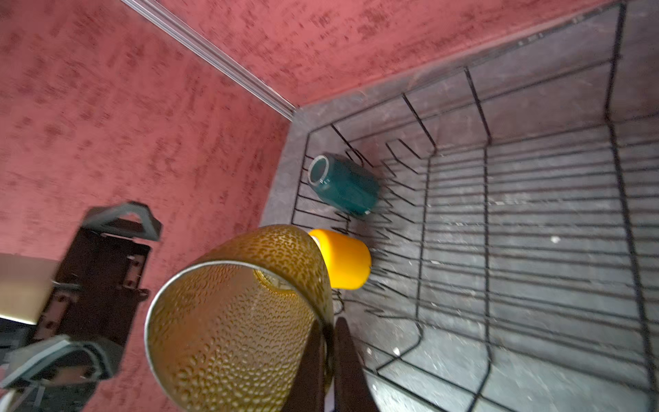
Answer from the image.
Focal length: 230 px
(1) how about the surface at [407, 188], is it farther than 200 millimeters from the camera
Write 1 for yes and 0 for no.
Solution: 1
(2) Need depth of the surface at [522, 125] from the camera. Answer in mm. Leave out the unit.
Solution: 312
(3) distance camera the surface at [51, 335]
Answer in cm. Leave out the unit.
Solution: 19.2
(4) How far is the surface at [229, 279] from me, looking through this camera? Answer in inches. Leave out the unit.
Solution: 5.2
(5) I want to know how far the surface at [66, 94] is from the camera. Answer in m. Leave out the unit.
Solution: 0.477
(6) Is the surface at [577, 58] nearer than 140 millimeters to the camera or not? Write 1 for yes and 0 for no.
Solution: 0
